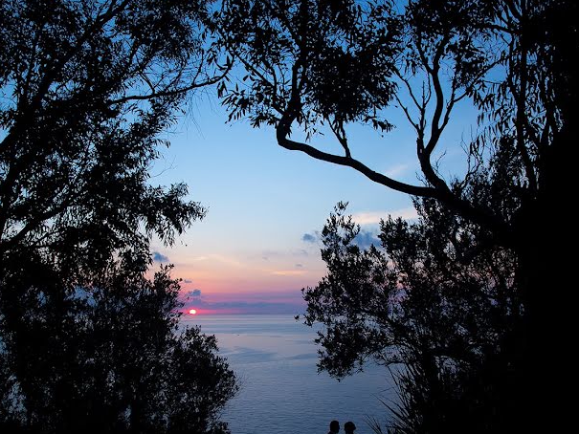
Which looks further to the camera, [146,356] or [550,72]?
[146,356]

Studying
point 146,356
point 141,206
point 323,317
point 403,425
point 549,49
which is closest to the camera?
point 403,425

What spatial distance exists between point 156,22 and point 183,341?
57.1 ft

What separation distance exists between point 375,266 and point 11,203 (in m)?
10.1

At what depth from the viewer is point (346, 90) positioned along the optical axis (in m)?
9.35

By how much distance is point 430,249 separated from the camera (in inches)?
552

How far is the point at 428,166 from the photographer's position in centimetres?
839

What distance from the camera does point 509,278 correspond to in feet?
42.3

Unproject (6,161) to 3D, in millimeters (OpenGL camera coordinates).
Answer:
(-6203, 1217, -10704)

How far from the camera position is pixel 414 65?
9.97 meters

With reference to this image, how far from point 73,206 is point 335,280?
8.36 meters

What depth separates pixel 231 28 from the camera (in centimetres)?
915

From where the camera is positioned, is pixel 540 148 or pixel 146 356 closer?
pixel 540 148

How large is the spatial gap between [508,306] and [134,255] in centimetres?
892

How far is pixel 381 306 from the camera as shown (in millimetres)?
14882

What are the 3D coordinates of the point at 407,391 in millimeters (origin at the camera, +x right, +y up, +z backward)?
(1210, -1799, -4988)

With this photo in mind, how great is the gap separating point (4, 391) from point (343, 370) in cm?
1247

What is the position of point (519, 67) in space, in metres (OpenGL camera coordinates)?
(4.06, 2.64, -8.93)

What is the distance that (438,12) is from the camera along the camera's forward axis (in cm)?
947

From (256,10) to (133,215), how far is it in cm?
482

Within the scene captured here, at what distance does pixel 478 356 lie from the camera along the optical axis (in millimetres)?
10426

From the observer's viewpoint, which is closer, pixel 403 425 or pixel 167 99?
pixel 403 425

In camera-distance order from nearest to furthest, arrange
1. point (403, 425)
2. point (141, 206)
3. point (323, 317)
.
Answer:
point (403, 425)
point (141, 206)
point (323, 317)
